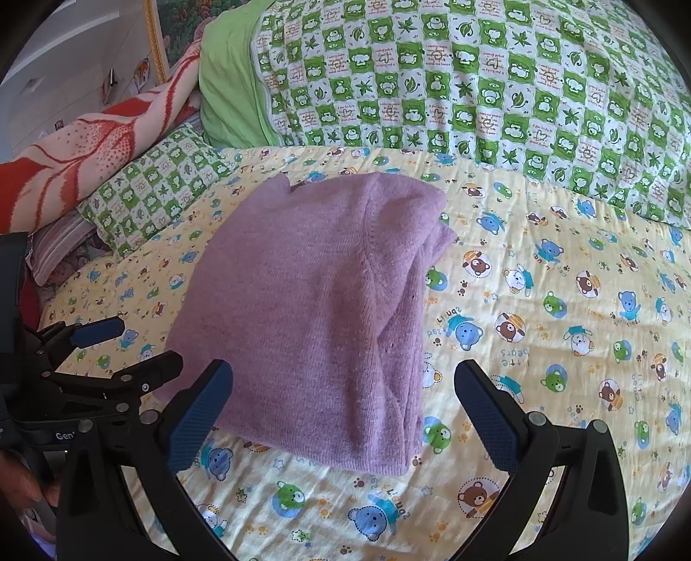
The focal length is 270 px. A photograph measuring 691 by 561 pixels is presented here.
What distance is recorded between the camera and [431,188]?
0.224m

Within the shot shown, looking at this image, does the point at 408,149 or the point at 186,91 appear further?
the point at 186,91

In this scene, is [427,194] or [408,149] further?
[408,149]

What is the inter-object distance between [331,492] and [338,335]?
0.372 feet

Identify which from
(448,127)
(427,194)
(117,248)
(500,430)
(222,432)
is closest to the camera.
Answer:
(500,430)

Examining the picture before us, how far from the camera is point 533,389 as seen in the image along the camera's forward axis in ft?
0.527

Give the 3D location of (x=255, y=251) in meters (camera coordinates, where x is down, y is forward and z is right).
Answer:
(-0.027, 0.211, -0.072)

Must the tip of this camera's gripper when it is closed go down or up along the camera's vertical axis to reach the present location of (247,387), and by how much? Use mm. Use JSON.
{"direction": "down", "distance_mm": 30}

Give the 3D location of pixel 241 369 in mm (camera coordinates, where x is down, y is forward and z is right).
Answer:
(56, 159, -66)

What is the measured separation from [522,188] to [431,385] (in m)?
0.294

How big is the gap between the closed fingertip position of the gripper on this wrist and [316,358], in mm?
29

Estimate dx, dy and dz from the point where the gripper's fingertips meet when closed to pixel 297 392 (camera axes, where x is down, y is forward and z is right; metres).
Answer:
(0.027, 0.017, -0.028)

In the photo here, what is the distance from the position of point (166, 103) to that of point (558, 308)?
79.3 cm

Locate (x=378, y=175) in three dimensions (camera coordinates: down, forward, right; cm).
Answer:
(-11.1, 25.2, 3.6)

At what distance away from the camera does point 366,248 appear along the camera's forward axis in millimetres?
187

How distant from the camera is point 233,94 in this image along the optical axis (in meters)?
0.450

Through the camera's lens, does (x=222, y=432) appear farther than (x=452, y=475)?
Yes

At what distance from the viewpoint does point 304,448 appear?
0.133 metres

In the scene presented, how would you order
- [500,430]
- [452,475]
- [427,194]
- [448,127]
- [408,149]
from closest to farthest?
[500,430] → [452,475] → [427,194] → [448,127] → [408,149]

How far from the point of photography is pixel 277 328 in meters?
0.167

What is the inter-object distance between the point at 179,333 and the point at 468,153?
1.436 feet

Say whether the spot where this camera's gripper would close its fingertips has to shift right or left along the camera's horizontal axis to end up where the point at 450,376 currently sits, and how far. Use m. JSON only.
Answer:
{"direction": "right", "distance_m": 0.085}

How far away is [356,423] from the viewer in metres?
0.126

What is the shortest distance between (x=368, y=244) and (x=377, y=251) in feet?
0.039

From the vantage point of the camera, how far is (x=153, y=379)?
0.381 ft

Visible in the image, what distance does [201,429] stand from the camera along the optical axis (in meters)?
0.070

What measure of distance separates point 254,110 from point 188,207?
0.843 feet
